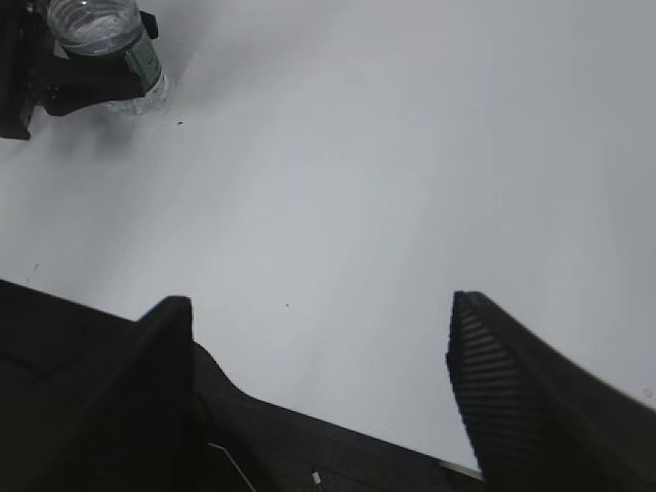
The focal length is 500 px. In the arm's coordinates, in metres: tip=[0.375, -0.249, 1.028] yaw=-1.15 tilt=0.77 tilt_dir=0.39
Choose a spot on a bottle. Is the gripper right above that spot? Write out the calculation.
Bottle: at (96, 31)
Going straight down, the gripper lands at: (307, 382)
Error right in the picture ≈ -0.143 m
Error up in the picture ≈ 0.225 m
Picture right, in the arm's axes = (cos(yaw), sin(yaw)) = (cos(-1.15), sin(-1.15)) = (0.408, -0.913)
Picture up, in the arm's axes = (-sin(yaw), cos(yaw)) = (0.913, 0.408)
Move = error right * picture right + error up * picture up = -0.143 * (0.408, -0.913) + 0.225 * (0.913, 0.408) = (0.147, 0.222) m
Target = tip + move = (0.375, -0.249) + (0.147, 0.222) = (0.522, -0.027) m
Distance to move = sqrt(0.147^2 + 0.222^2) = 0.266 m
Lined up (within 0.02 m)? 0.266 >= 0.02, so no
